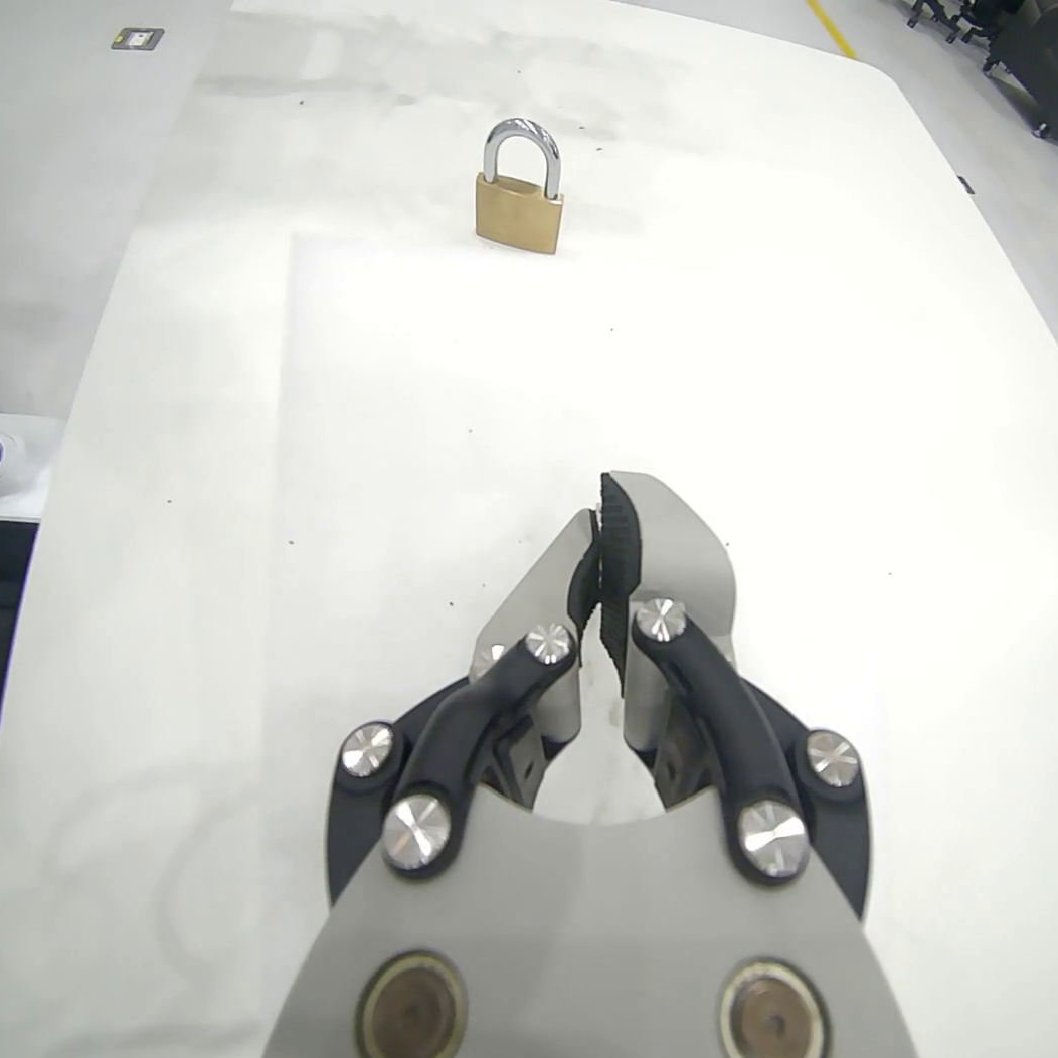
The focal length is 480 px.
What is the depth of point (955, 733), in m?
0.21
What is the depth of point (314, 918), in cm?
14.5
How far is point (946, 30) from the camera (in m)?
2.83
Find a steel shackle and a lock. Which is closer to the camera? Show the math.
Steel shackle: pixel (516, 127), depth ≈ 20.9 cm
Lock: pixel (516, 211), depth ≈ 24.5 cm
Comparison: 20.9 < 24.5
Answer: steel shackle
